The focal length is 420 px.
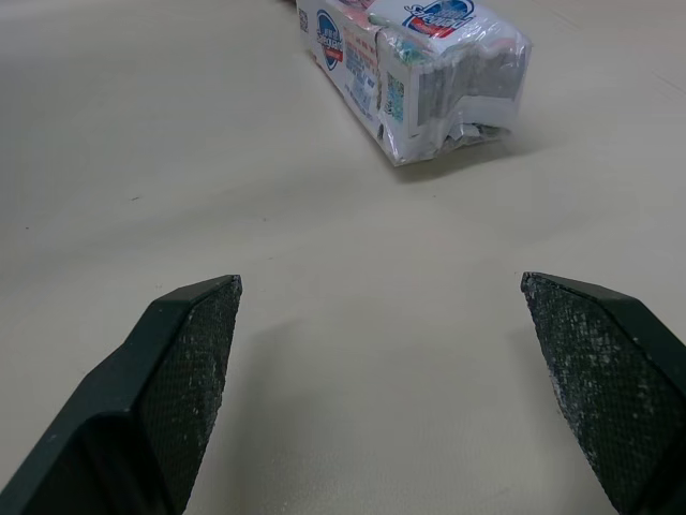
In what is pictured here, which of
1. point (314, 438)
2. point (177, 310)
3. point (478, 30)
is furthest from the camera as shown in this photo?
point (478, 30)

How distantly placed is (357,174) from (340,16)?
6.9cm

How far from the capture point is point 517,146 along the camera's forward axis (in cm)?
18.4

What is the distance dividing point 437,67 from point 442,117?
0.76 inches

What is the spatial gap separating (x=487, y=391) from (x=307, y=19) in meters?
0.197

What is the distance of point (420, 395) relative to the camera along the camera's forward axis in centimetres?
10.8

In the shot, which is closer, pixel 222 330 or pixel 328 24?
pixel 222 330

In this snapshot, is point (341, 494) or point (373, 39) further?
point (373, 39)

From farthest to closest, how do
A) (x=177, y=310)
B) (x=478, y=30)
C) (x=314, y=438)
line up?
(x=478, y=30) → (x=314, y=438) → (x=177, y=310)

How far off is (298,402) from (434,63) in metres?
0.116

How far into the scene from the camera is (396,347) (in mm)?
117

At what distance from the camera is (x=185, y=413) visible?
0.068 metres

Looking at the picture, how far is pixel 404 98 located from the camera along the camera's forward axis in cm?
15.0

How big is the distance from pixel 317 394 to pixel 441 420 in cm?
3.2

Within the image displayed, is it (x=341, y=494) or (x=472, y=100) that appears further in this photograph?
(x=472, y=100)

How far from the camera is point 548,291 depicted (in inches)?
3.60

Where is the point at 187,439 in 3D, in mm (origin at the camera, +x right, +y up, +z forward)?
(-26, -30, 69)

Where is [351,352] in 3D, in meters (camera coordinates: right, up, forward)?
(0.002, -0.026, 0.116)

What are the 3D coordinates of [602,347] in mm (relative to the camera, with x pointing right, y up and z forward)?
(44, -15, 71)

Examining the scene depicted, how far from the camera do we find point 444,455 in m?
0.099

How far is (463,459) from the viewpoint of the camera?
0.098m

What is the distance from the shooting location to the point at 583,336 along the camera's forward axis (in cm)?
7.7

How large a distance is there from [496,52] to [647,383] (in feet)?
0.416
